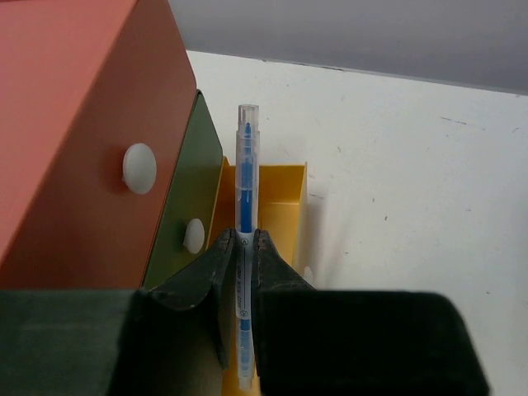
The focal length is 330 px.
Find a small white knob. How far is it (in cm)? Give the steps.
Pixel: (140, 168)
Opposite edges: (139, 143), (139, 193)
Span in pixels = 193 - 143 = 50 px
True span: about 2.1 cm
Distance = focal length * true span / span in pixels = 330 * 2.1 / 50 = 13.9 cm
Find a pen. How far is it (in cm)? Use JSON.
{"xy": [246, 179], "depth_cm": 13.6}
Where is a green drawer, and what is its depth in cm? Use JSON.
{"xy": [191, 197], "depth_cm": 20.3}
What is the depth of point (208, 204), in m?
0.234
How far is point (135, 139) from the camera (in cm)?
13.9
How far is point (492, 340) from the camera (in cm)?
24.3
